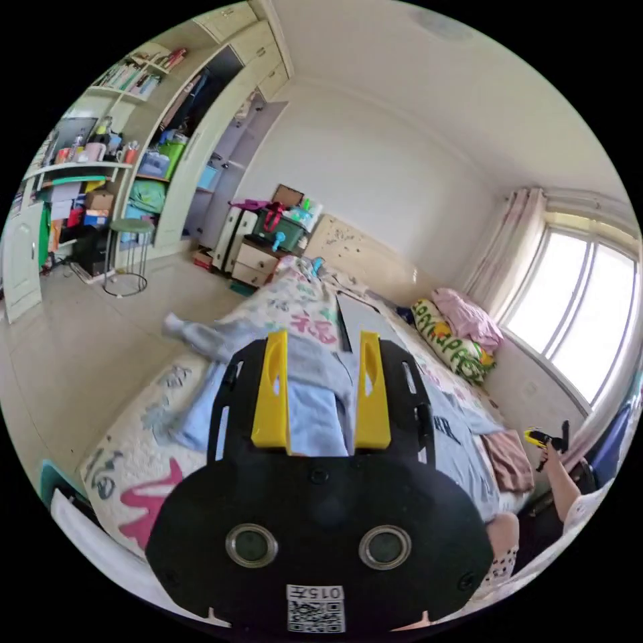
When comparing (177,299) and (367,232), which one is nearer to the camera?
(177,299)

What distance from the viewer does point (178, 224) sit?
70.81 inches

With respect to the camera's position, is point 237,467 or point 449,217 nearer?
point 237,467

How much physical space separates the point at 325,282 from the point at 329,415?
1702mm

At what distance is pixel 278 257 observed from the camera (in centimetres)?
193.6

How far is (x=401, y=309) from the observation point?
8.194ft

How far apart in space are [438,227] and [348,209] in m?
1.379

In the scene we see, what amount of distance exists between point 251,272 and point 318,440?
1.994m

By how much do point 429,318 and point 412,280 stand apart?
0.809m

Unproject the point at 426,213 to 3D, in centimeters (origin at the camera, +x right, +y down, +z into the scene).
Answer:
(147.8, -166.2, 220.1)

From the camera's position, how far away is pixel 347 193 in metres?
2.153

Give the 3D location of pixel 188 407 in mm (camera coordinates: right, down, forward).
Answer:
(-276, 162, 299)

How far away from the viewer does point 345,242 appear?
2.399 meters

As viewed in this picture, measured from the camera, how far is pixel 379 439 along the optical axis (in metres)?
0.061

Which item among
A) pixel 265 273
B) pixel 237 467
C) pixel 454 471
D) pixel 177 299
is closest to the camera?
pixel 237 467

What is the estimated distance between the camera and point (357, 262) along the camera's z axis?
249.7cm

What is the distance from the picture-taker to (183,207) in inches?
67.25

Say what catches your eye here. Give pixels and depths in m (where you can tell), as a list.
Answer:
- light blue garment (194, 415): 0.283 m
- hoodie (462, 435): 0.637 m
- stool (127, 254)
